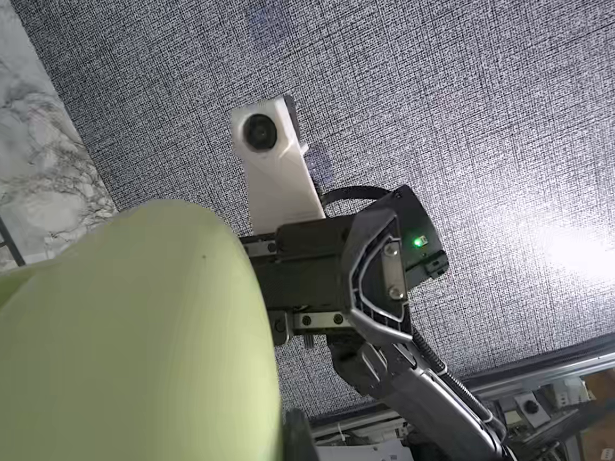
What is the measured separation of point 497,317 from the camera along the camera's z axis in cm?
75.1

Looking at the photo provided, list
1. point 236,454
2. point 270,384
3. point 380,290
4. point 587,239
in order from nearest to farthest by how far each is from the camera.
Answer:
1. point 236,454
2. point 270,384
3. point 380,290
4. point 587,239

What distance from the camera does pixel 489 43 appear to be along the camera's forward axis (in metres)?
0.598

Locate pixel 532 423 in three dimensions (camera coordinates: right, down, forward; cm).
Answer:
(42.8, 35.0, 75.5)

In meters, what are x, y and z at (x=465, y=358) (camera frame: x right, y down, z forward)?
(0.315, 0.245, 0.778)

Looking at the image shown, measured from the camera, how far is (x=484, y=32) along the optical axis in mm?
593

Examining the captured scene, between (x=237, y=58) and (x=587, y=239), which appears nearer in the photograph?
(x=237, y=58)

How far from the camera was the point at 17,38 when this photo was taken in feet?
1.531

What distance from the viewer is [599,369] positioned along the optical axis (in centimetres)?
76.8

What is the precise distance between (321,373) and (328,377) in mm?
18

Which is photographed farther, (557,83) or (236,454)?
(557,83)

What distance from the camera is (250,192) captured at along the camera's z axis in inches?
8.93

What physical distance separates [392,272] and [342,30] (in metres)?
0.504

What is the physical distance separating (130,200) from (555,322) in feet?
2.785

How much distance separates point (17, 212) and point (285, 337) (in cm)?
37.7

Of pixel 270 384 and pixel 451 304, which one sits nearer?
pixel 270 384

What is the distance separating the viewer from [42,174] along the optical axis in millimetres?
436

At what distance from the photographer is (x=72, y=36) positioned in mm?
561

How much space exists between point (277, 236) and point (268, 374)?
5.32 inches

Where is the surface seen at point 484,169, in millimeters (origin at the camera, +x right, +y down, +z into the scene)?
(297, -98, 659)

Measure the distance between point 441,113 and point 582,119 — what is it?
0.727ft

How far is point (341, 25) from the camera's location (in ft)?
1.900

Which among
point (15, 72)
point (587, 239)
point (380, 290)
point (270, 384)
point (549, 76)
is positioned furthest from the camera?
point (587, 239)
